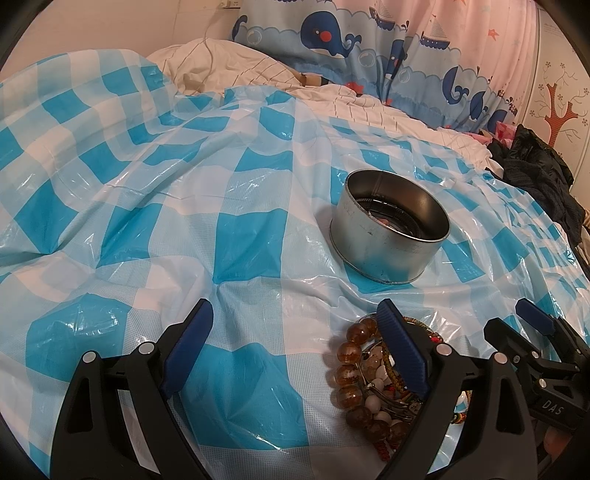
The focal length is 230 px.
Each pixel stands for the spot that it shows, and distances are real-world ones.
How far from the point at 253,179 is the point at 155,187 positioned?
87 mm

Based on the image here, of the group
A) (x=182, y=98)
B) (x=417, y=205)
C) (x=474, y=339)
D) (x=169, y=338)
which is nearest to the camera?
(x=169, y=338)

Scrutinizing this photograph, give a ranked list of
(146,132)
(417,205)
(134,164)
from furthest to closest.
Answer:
(146,132), (417,205), (134,164)

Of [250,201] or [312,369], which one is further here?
[250,201]

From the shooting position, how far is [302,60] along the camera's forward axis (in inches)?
31.49

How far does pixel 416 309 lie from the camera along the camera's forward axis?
141 mm

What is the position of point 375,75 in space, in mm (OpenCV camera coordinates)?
(381, -764, 803)

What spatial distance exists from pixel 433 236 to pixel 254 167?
18.1 cm

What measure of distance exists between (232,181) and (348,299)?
0.14m

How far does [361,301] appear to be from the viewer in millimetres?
139

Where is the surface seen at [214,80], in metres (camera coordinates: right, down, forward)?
(-0.258, -0.527, 0.584)

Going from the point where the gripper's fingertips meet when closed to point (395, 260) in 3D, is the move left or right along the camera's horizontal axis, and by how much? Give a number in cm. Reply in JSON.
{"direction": "right", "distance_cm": 7.3}

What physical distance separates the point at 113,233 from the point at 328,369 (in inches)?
7.04

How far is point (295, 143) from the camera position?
281mm

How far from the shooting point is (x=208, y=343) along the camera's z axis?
10.2cm

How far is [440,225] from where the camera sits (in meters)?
0.17

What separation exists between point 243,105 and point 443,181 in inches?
15.40

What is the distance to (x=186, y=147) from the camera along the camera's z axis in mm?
198

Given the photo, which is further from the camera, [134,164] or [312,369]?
[134,164]

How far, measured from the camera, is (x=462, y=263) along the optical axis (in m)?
0.18

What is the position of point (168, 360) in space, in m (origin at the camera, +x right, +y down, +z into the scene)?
(-0.043, 0.042, 0.063)

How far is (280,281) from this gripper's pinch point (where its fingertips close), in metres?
0.01

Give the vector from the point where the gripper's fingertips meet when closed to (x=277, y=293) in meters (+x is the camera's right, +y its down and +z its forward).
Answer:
(-0.009, -0.003, 0.006)

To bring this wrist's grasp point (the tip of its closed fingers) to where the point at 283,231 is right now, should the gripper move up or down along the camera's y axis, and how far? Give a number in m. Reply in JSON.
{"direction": "up", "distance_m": 0.041}

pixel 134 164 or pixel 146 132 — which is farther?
pixel 146 132

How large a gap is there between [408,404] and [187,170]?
235 millimetres

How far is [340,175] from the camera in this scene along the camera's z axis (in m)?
0.25
